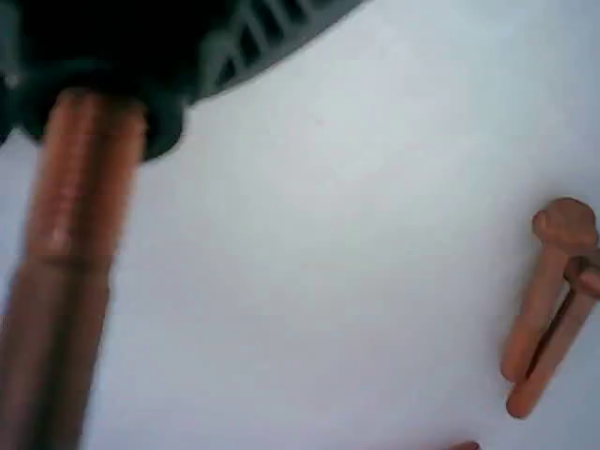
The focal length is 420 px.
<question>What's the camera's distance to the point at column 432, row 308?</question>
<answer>about 15.5 centimeters</answer>
